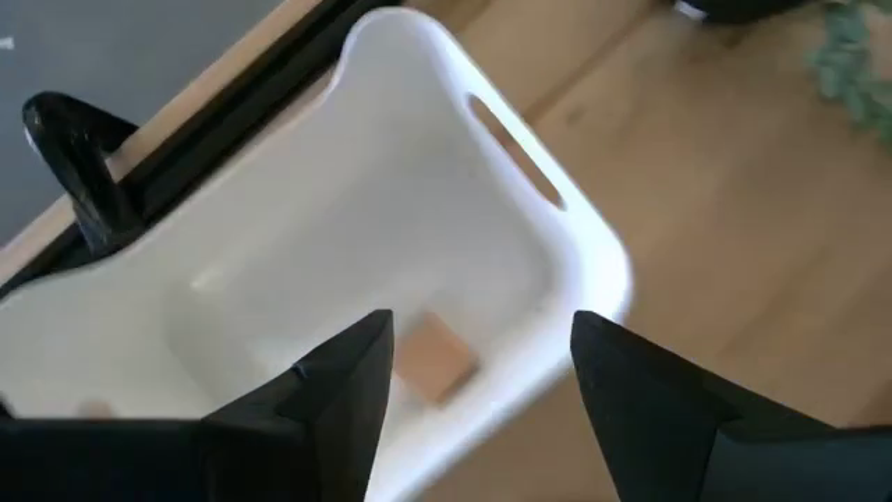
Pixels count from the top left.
Query: Which way is the tan cube at <435, 360> from the fingertips, left or right, and how far?
Result: Approximately 0.6 in left.
Query: how far ahead along the gripper direction is the tan cube at <435, 360>
Result: Approximately 3.1 in.
Query: which way in the cam pic up or down so the jaws face the tan cube at <435, 360>
Result: It has to go down to point at the tan cube at <435, 360>.
